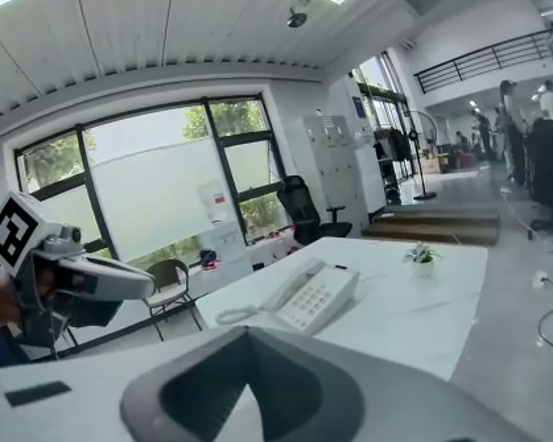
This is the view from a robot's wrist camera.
Are the camera and the surface at (x=226, y=104) separated by more than 3.8 metres? Answer yes or no. -> no
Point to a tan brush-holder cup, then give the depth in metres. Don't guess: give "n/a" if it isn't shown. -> n/a
I want to know how far the telephone is from the camera. Give it in metres. Round it. Don't guess: give "n/a" if it isn't shown. -> 0.5 metres
